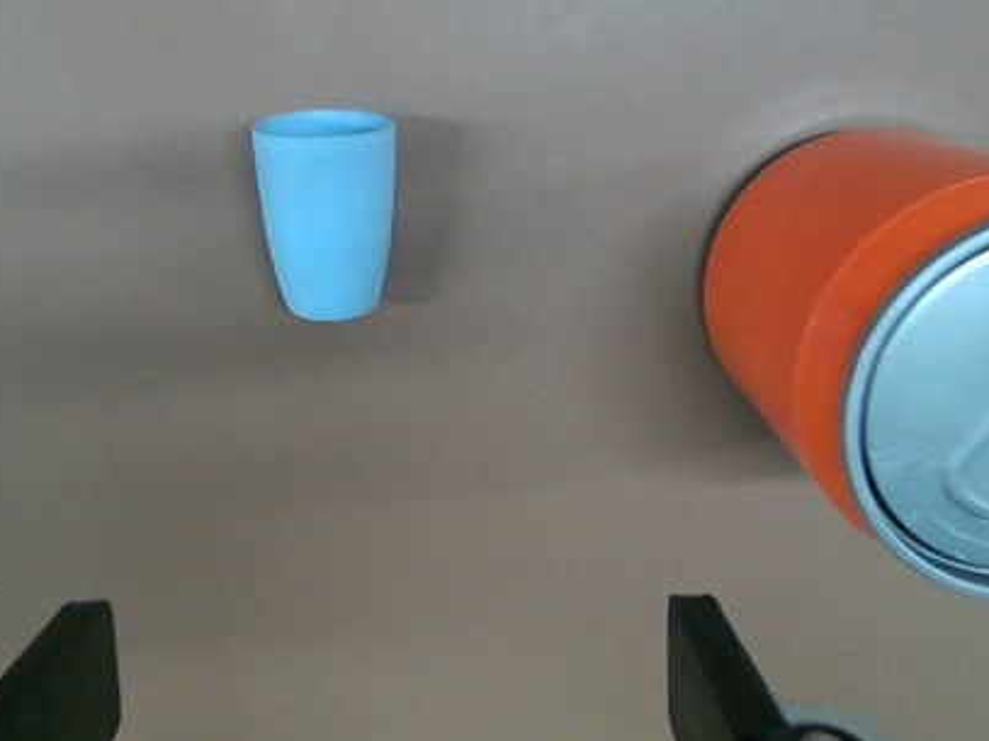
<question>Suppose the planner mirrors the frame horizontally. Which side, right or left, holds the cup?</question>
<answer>right</answer>
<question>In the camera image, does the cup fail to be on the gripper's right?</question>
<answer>yes</answer>
